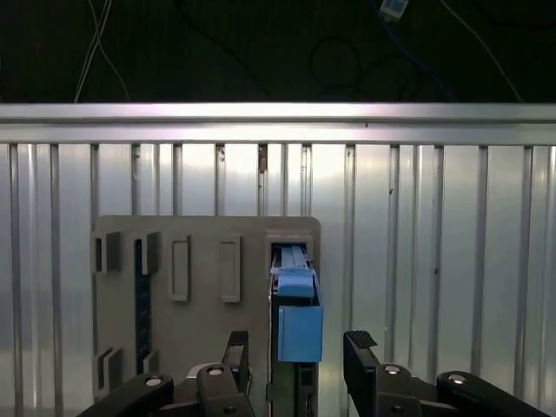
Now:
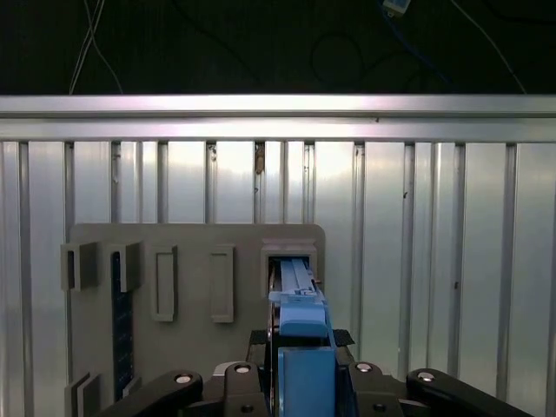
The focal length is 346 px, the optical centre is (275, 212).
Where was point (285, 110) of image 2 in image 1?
[285, 116]
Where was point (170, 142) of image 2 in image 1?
[184, 145]
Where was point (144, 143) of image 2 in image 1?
[161, 145]
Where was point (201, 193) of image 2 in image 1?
[212, 189]
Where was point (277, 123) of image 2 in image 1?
[278, 128]
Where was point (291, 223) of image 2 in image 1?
[291, 216]
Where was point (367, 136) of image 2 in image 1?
[358, 139]
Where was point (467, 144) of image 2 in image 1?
[445, 147]
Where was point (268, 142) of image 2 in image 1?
[270, 145]
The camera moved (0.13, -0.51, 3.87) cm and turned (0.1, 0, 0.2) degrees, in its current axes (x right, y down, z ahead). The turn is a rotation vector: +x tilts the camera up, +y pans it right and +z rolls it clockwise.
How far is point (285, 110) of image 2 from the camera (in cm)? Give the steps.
Match in image 1: (285, 116)
Lens distortion: small
Without the rotation = (285, 116) rotated by (-0.1, 0, -0.2) degrees = (285, 117)
Parallax in y = 117 − 110 = 7 px, too small to triangulate
Depth ≈ 27.6 cm
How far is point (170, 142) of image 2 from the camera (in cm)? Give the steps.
Match in image 1: (184, 145)
Lens distortion: small
Without the rotation = (184, 145) rotated by (-0.1, 0, -0.2) degrees = (184, 146)
Parallax in x = 184 − 170 = 14 px
Pixels from centre = 184 − 275 = -91 px
Depth = (focal length × move right − pixels from centre × move ahead) / parallax = (346 × 0.13 − (-91) × 3.87) / 14 = (44.98 − (-352.17)) / 14 = 397.15 / 14 = 28.4 cm
